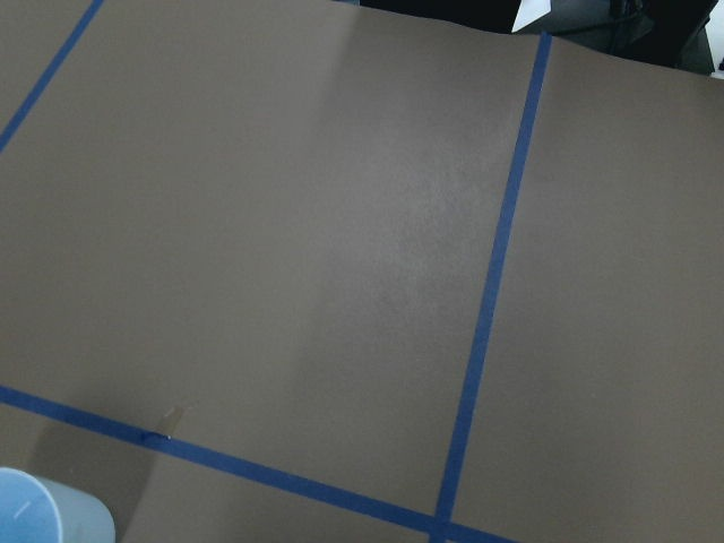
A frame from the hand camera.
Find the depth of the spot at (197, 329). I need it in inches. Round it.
The spot at (197, 329) sits about 14 in away.
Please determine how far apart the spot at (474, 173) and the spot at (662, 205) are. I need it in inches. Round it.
6 in
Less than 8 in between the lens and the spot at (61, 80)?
nope
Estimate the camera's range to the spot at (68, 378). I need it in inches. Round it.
I'd estimate 14 in.
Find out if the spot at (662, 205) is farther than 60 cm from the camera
nope
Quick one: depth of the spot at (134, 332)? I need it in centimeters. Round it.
Estimated at 36 cm.
